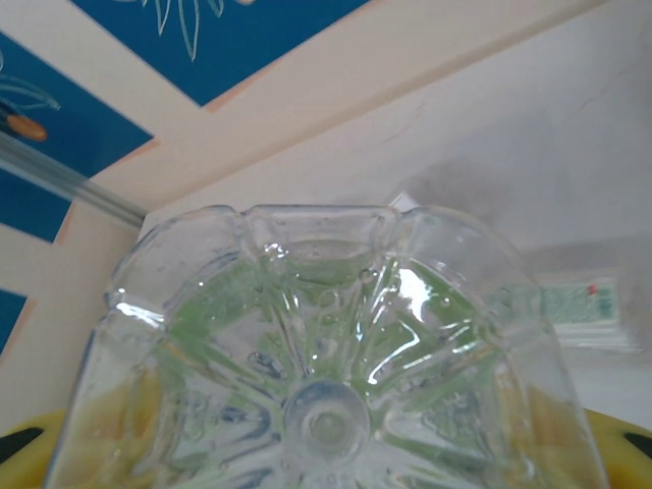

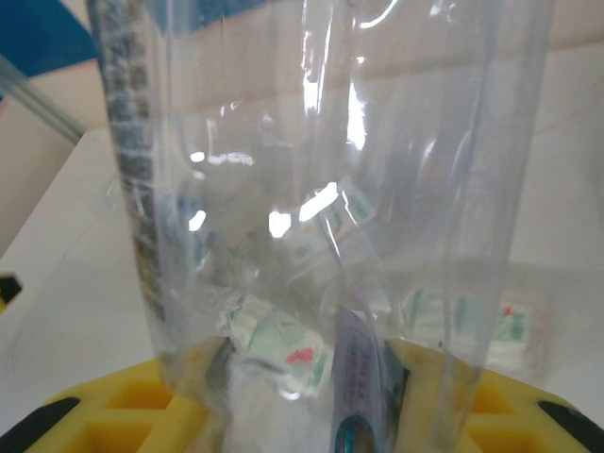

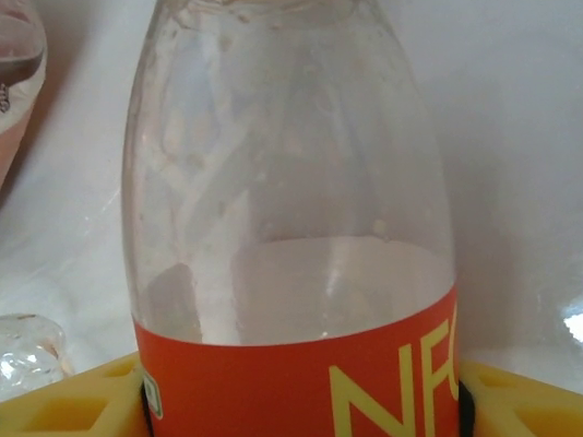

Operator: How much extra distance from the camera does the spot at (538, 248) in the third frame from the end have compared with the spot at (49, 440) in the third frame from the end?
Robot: Depth difference is 27.3 cm.
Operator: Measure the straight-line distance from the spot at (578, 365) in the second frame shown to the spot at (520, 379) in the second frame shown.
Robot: Somewhere around 3.8 cm.
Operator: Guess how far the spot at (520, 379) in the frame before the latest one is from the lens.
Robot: Maybe 26.2 cm.
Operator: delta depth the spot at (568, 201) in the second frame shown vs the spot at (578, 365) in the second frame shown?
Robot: Depth difference is 5.9 cm.
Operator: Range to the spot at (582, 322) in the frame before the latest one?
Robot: 26.5 cm.
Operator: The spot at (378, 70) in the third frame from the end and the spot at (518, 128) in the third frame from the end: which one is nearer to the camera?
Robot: That's the spot at (518, 128) in the third frame from the end.
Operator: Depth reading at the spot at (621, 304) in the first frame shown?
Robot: That's 23.8 cm.
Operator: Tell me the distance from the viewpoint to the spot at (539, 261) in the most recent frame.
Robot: 9.3 cm or so.
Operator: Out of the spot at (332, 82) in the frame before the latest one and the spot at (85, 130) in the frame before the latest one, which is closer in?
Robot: The spot at (332, 82) in the frame before the latest one is nearer.
